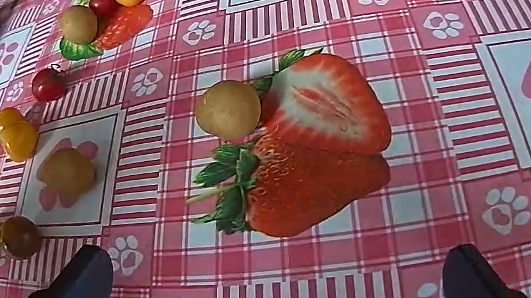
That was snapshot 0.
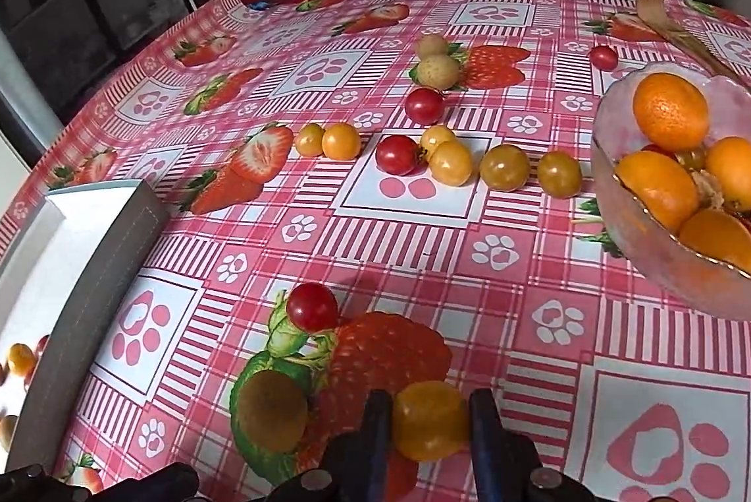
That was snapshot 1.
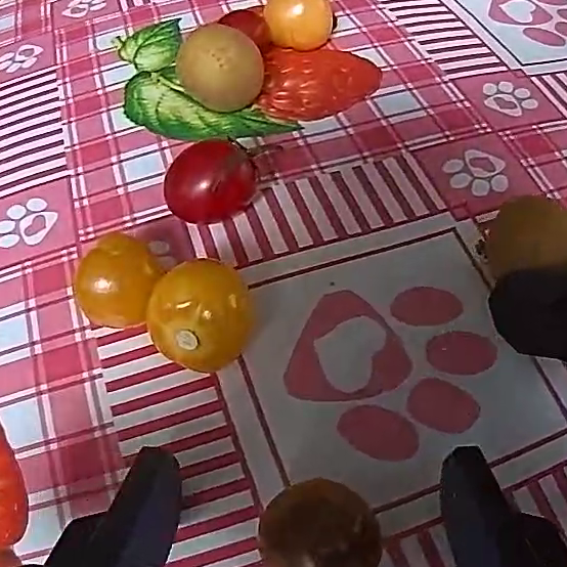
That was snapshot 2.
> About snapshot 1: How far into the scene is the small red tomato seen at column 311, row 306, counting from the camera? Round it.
Approx. 15 centimetres.
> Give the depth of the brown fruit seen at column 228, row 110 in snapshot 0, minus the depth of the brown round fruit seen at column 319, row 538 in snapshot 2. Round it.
5 centimetres.
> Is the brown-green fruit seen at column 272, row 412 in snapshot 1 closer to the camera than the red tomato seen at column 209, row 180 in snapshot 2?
Yes.
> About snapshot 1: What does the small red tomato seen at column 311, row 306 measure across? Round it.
Approx. 2 centimetres.
